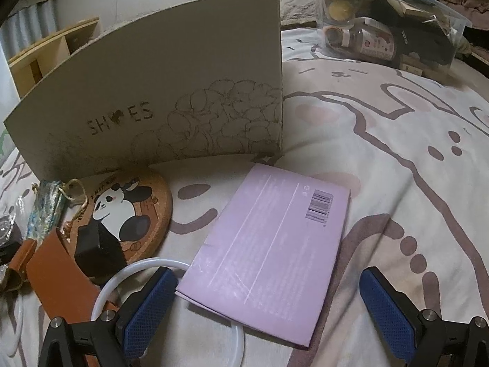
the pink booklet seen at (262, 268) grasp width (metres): 0.065
